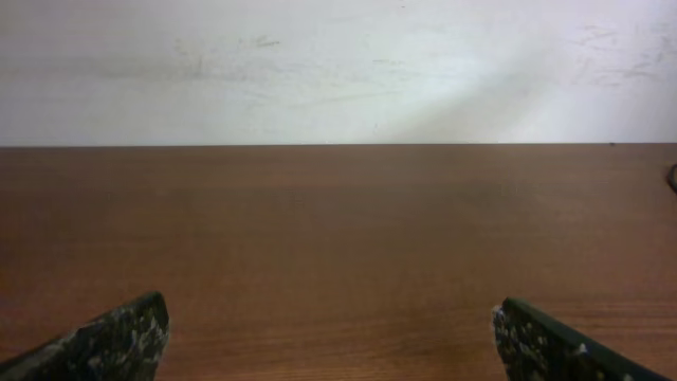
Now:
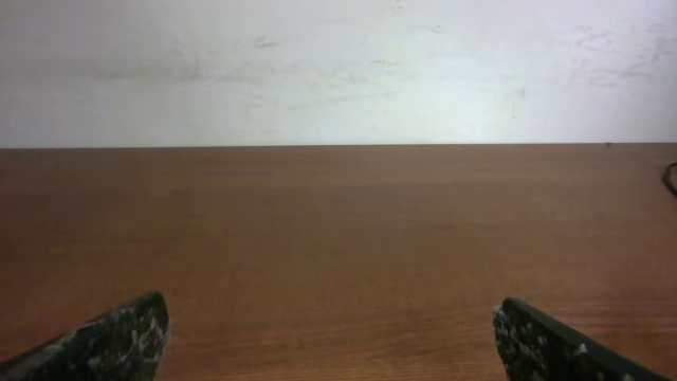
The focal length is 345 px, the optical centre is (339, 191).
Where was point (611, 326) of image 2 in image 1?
[615, 327]
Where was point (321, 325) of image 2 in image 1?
[323, 324]
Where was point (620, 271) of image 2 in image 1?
[624, 272]
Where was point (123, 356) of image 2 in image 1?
on the gripper
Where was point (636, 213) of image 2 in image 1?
[640, 213]
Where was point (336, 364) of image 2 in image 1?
[338, 364]
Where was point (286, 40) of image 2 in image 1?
[288, 39]
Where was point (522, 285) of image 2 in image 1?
[524, 285]
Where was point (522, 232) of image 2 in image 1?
[524, 232]
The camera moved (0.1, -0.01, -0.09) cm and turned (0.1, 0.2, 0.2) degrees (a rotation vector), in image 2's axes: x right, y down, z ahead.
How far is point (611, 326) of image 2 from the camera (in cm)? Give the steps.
Match in image 1: (615, 327)
Lens distortion: small
With the camera's turn undone = (615, 327) rotated by (-0.1, -0.2, -0.2) degrees = (614, 326)
Parallax in x = 614 − 611 = 3 px, too small to triangulate
Depth by eye ≈ 30.0 cm
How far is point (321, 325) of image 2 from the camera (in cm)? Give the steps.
Match in image 1: (323, 324)
Lens distortion: small
With the camera's turn undone = (323, 324) rotated by (-0.1, -0.2, -0.2) degrees = (322, 325)
Parallax in x = 322 − 321 = 1 px, too small to triangulate
Depth by eye ≈ 29.4 cm
